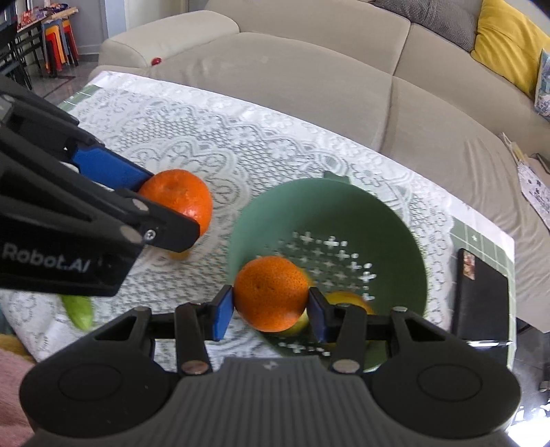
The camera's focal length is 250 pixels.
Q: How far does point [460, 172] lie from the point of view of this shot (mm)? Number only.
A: 487
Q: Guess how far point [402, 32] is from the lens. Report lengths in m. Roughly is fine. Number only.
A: 0.72
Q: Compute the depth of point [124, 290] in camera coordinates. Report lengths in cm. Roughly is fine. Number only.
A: 26
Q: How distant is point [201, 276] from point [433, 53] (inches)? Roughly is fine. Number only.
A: 46
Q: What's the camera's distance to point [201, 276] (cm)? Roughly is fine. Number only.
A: 28
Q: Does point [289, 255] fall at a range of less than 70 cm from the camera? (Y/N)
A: Y
